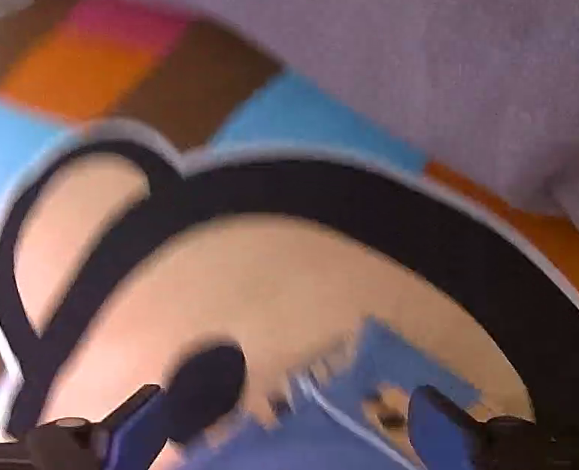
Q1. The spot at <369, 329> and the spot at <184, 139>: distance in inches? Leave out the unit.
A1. 4.5

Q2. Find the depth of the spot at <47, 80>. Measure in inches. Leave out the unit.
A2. 10.6

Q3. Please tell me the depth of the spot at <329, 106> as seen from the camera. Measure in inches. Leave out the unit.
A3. 8.9

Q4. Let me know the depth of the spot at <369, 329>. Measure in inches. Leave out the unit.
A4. 7.2

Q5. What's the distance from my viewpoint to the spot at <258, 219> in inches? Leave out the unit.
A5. 8.3

